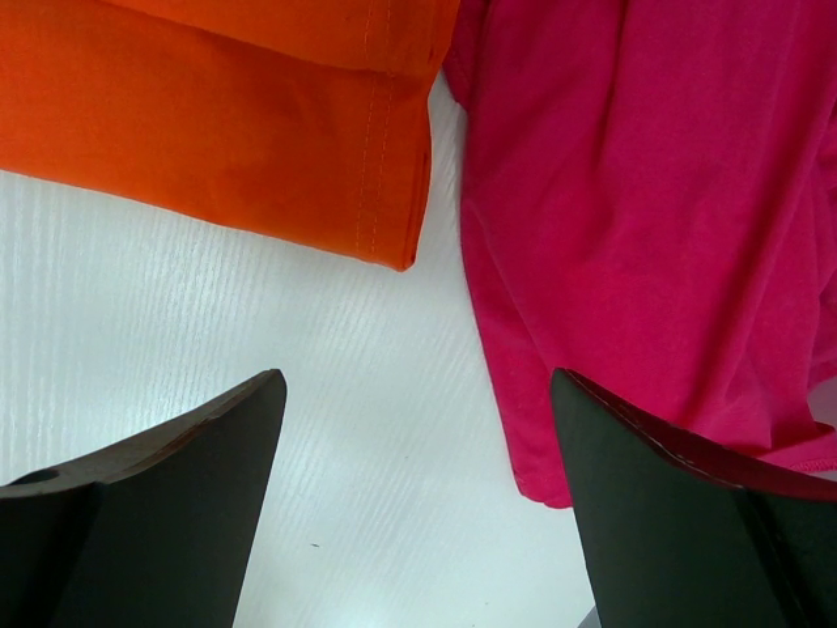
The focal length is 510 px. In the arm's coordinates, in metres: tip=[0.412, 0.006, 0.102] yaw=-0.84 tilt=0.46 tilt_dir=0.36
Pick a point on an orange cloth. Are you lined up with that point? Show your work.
Orange cloth: pixel (266, 117)
Going straight down, the gripper lands at: (383, 273)
Error right in the image ≈ -0.041 m
Error up in the image ≈ 0.069 m
Image right, in the arm's axes = (cos(yaw), sin(yaw)) = (cos(-0.84), sin(-0.84)) = (0.667, -0.745)
Image up, in the arm's axes = (-sin(yaw), cos(yaw)) = (0.745, 0.667)
Move = error right × image right + error up × image up = -0.041 × (0.667, -0.745) + 0.069 × (0.745, 0.667) = (0.024, 0.077) m
Target = tip + move = (0.412, 0.006) + (0.024, 0.077) = (0.436, 0.083) m
Distance to move = √(0.024² + 0.077²) = 0.081 m
Lined up (within 0.02 m)? 0.081 ≥ 0.02, so no
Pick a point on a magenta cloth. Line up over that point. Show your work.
Magenta cloth: pixel (649, 182)
Going straight down, the gripper lands at: (383, 273)
Error right in the image ≈ 0.107 m
Error up in the image ≈ 0.041 m
Image right, in the arm's axes = (cos(yaw), sin(yaw)) = (cos(-0.84), sin(-0.84)) = (0.667, -0.745)
Image up, in the arm's axes = (-sin(yaw), cos(yaw)) = (0.745, 0.667)
Move = error right × image right + error up × image up = 0.107 × (0.667, -0.745) + 0.041 × (0.745, 0.667) = (0.102, -0.052) m
Target = tip + move = (0.412, 0.006) + (0.102, -0.052) = (0.514, -0.046) m
Distance to move = √(0.102² + (-0.052)²) = 0.114 m
Lined up already (within 0.02 m)? 0.114 ≥ 0.02, so no
